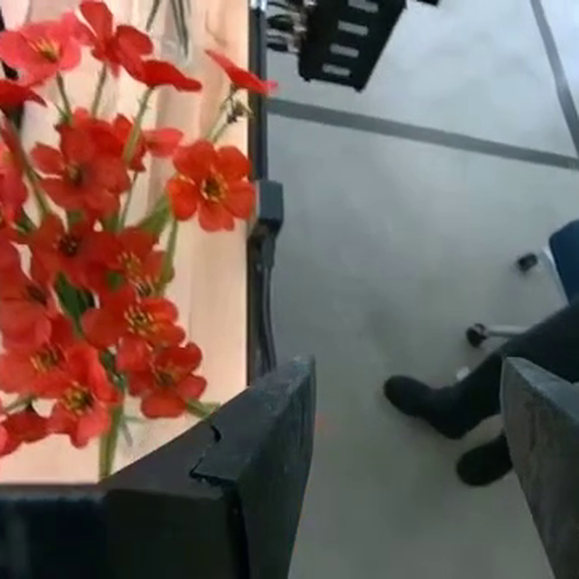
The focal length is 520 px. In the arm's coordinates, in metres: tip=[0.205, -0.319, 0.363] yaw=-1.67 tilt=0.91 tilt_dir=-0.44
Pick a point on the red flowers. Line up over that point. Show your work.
Red flowers: at (61, 242)
Where the gripper would land: (200, 520)
Gap right in the picture ≈ -0.094 m
Gap up in the picture ≈ 0.078 m
Picture right, in the arm's axes = (cos(yaw), sin(yaw)) = (cos(-1.67), sin(-1.67)) = (-0.099, -0.995)
Picture up, in the arm's axes = (-sin(yaw), cos(yaw)) = (0.995, -0.099)
Move = gap right · picture right + gap up · picture up = -0.094 · (-0.099, -0.995) + 0.078 · (0.995, -0.099) = (0.087, 0.086) m
Target = tip + move = (0.205, -0.319) + (0.087, 0.086) = (0.292, -0.233) m
Distance to move = √(0.087² + 0.086²) = 0.122 m
Lined up to begin with (within 0.02 m)? 0.122 ≥ 0.02, so no
